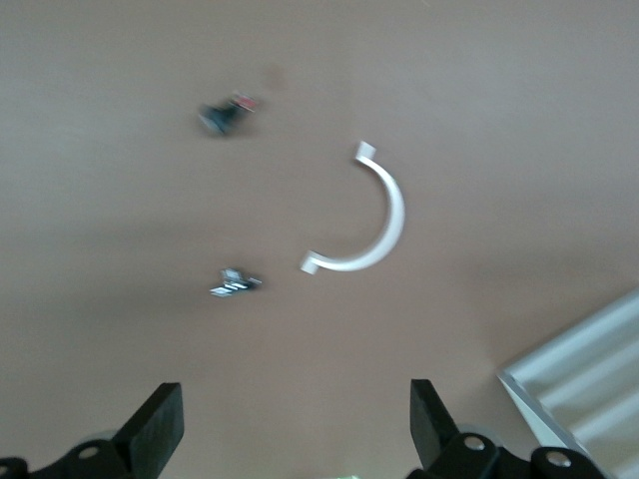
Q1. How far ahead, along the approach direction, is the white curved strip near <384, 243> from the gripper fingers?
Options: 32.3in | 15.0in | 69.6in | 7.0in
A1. 15.0in

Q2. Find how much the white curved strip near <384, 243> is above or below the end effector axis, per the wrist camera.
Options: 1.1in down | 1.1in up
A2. 1.1in up

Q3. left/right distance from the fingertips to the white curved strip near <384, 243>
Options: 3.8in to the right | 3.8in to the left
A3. 3.8in to the right

